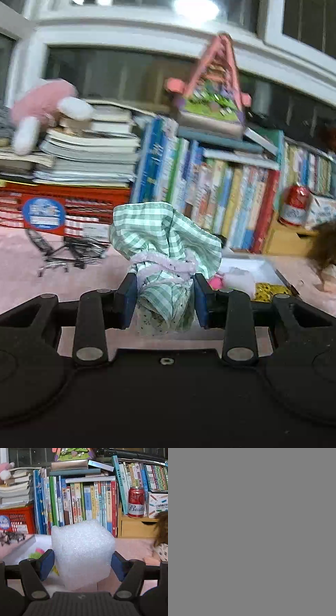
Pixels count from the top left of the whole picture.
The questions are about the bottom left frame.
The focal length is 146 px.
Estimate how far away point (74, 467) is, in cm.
57.5
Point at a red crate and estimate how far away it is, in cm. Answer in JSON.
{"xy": [9, 518], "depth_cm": 65.0}
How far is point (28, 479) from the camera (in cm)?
59.3
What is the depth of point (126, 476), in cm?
55.4
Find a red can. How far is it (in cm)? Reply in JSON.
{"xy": [136, 504], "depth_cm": 50.8}
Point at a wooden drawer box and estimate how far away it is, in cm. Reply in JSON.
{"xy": [136, 526], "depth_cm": 54.3}
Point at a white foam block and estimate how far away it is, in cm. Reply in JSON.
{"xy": [81, 551], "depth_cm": 12.0}
